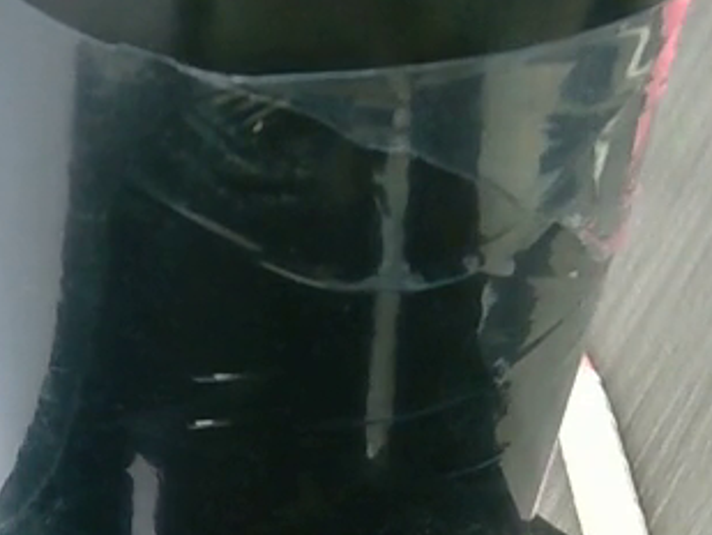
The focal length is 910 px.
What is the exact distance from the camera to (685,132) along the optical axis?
48.2cm

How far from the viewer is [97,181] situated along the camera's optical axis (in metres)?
0.064

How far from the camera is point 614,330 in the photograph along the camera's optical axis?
17.97 inches

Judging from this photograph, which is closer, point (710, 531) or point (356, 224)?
point (356, 224)

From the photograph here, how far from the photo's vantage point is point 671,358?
0.429 metres

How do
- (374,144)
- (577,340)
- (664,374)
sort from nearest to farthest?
1. (374,144)
2. (577,340)
3. (664,374)

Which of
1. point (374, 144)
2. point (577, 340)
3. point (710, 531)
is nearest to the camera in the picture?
point (374, 144)

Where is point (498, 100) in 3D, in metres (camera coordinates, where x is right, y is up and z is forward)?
(0.010, 0.011, 0.065)

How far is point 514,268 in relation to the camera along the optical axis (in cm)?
7.3

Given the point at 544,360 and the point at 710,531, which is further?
the point at 710,531

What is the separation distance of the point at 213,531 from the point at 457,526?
23 mm

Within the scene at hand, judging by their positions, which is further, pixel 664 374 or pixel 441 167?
pixel 664 374

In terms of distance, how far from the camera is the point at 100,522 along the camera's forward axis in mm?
78

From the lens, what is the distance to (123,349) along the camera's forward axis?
2.74 inches

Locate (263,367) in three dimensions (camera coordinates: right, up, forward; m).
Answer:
(-0.007, -0.008, 0.069)

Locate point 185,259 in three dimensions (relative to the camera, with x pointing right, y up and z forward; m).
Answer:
(-0.012, 0.001, 0.065)

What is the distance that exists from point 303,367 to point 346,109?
0.79 inches

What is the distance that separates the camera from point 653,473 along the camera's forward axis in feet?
1.341

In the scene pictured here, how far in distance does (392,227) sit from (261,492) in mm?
26

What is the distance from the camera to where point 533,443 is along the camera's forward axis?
87 millimetres

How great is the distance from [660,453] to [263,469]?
372 mm
